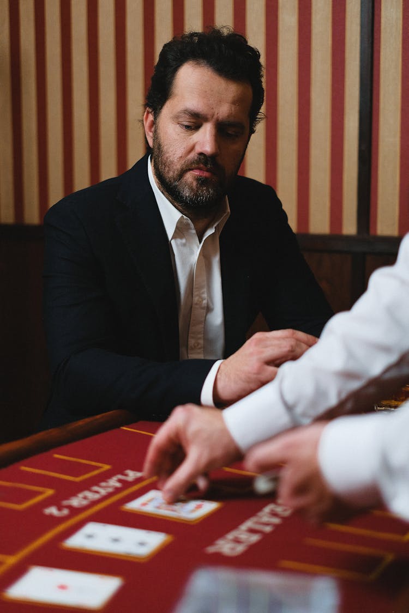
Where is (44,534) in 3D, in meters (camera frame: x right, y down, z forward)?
(-0.22, 0.31, 0.99)

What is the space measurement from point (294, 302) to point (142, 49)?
81.2 inches

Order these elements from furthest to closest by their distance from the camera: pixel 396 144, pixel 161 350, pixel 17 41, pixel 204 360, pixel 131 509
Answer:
pixel 17 41
pixel 396 144
pixel 161 350
pixel 204 360
pixel 131 509

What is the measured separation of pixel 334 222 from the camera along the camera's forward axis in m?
3.58

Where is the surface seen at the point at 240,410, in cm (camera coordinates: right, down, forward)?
(6, 16, 114)

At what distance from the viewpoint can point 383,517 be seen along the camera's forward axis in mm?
1070

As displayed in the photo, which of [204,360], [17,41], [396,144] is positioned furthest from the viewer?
[17,41]

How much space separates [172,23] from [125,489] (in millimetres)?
3105

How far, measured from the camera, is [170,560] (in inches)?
36.2

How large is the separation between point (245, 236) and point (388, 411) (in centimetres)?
91

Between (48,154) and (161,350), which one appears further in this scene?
(48,154)

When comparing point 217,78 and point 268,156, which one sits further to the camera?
point 268,156

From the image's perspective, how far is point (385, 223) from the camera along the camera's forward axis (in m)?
3.48

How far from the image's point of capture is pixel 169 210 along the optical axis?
2.22 m

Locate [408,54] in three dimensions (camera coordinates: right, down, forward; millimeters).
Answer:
(922, -1140, 3324)

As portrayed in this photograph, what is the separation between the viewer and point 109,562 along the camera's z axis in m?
0.91

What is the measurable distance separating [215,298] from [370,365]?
113cm

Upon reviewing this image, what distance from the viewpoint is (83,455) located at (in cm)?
133

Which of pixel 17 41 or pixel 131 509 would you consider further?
pixel 17 41

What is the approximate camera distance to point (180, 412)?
1135 millimetres

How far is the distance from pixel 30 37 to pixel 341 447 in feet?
12.3

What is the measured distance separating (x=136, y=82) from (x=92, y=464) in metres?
2.94

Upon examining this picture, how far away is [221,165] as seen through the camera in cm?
220
